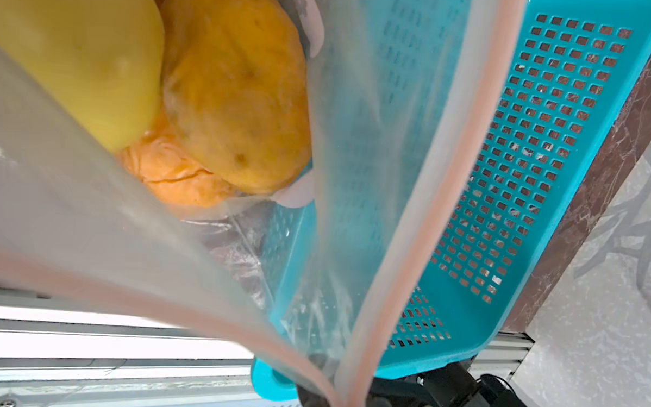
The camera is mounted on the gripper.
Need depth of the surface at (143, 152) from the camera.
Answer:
about 0.173 metres
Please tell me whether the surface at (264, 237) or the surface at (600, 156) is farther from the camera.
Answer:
the surface at (600, 156)
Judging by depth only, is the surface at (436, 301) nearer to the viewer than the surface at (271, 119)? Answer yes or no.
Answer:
no
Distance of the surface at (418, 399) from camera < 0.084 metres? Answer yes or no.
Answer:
no
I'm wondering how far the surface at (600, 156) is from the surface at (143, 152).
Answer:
about 0.619 metres
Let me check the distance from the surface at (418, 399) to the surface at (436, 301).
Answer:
about 0.253 metres
